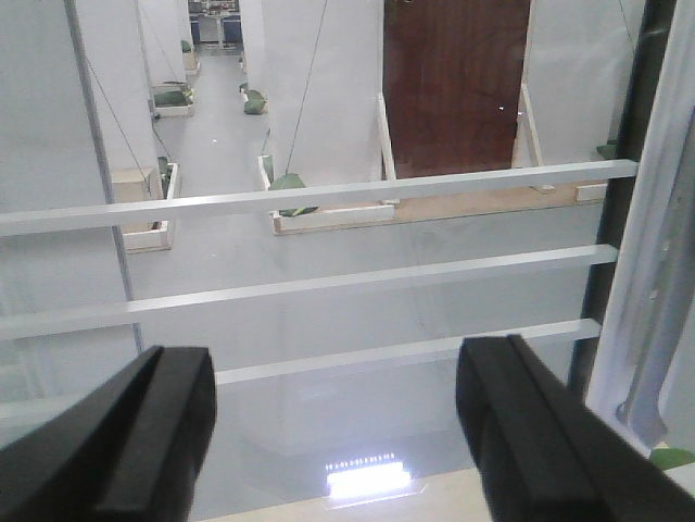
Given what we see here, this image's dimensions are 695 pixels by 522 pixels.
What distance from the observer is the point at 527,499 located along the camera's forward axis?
0.256ft

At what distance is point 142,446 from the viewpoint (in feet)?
0.292

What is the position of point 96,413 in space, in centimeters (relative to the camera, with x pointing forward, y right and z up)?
(9.0, -4.0, -2.9)

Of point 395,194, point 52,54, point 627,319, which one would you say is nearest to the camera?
point 52,54

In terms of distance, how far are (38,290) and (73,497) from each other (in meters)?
0.302

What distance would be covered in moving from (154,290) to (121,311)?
2.4cm

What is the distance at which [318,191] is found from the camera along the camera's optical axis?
35.8cm

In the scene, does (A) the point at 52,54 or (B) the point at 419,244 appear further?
(B) the point at 419,244

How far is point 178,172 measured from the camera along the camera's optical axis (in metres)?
0.397

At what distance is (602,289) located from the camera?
43.5 cm

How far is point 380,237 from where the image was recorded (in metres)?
0.376

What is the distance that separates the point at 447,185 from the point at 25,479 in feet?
1.071

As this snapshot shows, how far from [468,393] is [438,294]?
0.986ft

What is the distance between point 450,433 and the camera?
45.9cm

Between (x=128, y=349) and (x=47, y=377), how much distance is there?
0.185 feet

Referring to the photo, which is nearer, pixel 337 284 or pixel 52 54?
pixel 52 54

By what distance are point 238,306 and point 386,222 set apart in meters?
0.116

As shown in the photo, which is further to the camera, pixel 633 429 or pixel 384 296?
pixel 633 429

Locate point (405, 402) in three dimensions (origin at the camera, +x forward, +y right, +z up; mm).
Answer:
(436, 56, -133)

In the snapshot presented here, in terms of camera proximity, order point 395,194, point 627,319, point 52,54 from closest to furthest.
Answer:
point 52,54 → point 395,194 → point 627,319

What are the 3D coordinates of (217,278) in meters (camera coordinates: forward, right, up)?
(0.365, -0.081, -0.027)

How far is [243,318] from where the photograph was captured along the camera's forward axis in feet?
1.212

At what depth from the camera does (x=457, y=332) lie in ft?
1.378
